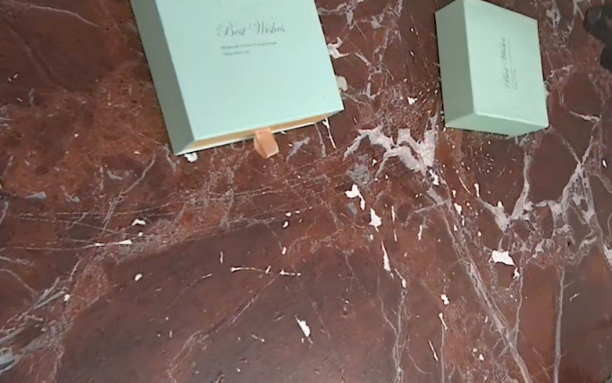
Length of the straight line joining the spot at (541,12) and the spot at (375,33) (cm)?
22.9cm
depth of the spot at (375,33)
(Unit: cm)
38.5cm
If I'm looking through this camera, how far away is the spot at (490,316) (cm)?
40.2cm
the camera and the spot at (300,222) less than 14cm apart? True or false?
false
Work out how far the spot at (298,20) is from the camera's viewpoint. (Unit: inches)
12.2in
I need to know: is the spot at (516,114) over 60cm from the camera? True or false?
false
